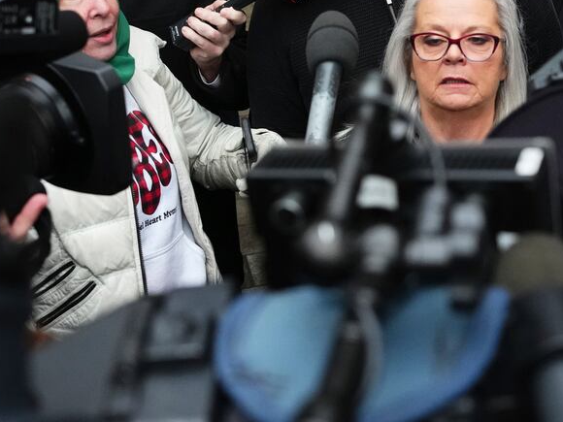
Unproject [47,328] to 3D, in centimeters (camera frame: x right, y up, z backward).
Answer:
(-55, -28, -238)

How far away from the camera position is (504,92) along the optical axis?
2.34m

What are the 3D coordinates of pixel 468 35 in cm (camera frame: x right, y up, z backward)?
(45, 42, -225)

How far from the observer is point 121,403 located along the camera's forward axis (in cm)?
77

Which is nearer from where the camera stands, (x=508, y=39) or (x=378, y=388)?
(x=378, y=388)

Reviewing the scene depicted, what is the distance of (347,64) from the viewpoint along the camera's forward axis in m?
1.42

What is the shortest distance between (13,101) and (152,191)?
1181mm

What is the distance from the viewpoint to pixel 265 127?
2861mm

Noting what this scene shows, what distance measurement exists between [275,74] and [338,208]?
7.17ft

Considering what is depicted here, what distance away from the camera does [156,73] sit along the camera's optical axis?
2.84 m

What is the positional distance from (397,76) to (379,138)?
5.33 feet

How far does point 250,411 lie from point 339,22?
0.94 m

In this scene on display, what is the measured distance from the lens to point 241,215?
3.39 metres

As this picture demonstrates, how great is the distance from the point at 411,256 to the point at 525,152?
24cm

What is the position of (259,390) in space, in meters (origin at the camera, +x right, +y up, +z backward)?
(-0.01, -0.13, -0.71)

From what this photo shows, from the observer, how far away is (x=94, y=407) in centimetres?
76

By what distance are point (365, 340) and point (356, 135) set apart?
0.18 metres

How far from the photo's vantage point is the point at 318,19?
156 centimetres

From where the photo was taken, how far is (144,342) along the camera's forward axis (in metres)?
0.83

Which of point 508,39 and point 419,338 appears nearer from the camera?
point 419,338
